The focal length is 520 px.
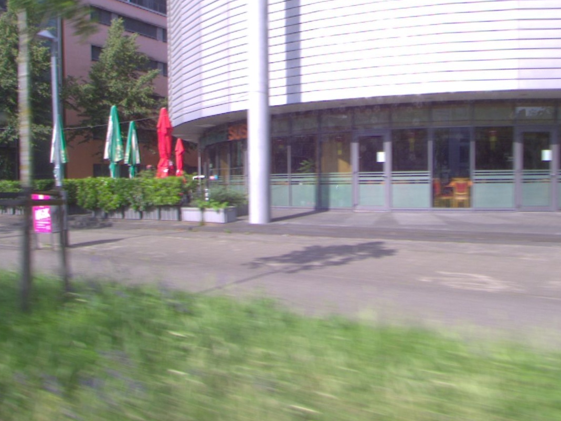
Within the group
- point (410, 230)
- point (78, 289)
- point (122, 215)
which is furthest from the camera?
point (122, 215)

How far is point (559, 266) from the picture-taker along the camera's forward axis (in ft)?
24.9

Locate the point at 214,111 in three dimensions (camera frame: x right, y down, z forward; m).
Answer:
(-2.31, -3.40, 18.54)

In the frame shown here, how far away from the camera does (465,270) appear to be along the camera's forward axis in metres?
7.67

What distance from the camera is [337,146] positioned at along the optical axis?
1746 centimetres

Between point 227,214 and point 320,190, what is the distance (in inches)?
146

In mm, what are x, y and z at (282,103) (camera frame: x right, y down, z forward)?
(88, -3247, 16233)

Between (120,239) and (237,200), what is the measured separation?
4861mm

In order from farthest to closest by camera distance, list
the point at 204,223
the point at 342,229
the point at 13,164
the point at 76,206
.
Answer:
1. the point at 13,164
2. the point at 76,206
3. the point at 204,223
4. the point at 342,229

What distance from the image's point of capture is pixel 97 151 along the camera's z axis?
149ft

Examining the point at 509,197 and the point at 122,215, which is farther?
the point at 122,215

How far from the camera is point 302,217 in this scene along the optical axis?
15.6m

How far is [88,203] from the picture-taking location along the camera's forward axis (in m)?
18.2

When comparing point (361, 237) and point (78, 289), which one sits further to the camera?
point (361, 237)

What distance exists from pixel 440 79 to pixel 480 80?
3.59ft

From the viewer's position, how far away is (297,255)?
958 centimetres

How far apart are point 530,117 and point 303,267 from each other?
10758 mm

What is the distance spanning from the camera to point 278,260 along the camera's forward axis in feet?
29.9

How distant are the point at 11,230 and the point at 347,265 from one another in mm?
12140

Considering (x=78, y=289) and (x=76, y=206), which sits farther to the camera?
(x=76, y=206)

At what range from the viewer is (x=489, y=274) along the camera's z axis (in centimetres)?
725

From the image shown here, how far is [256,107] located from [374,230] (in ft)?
16.0

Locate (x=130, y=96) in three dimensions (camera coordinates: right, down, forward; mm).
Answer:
(-12056, -8845, 42479)
